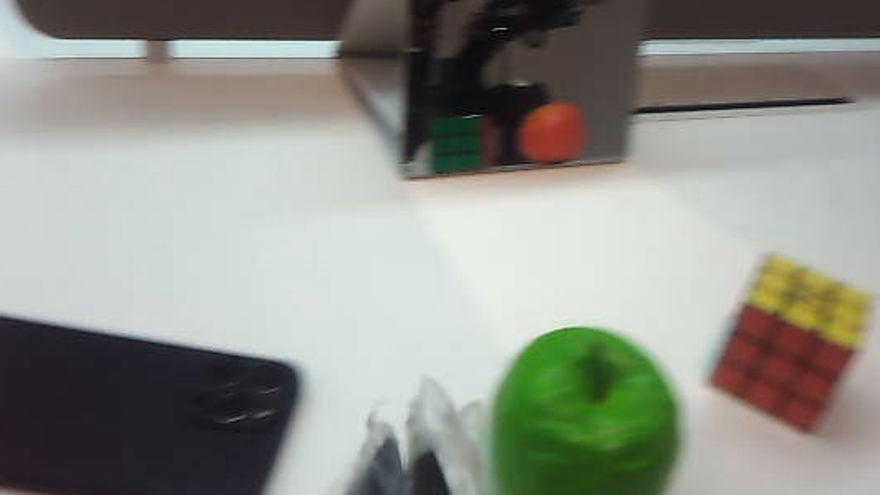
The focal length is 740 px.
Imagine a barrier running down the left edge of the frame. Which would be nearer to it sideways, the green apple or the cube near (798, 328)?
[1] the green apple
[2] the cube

[1] the green apple

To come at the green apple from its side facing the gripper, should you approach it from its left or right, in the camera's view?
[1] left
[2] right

[1] left

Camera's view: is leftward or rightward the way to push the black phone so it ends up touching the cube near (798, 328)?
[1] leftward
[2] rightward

[2] rightward

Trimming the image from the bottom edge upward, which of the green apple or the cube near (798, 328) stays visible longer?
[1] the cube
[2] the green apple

[1] the cube

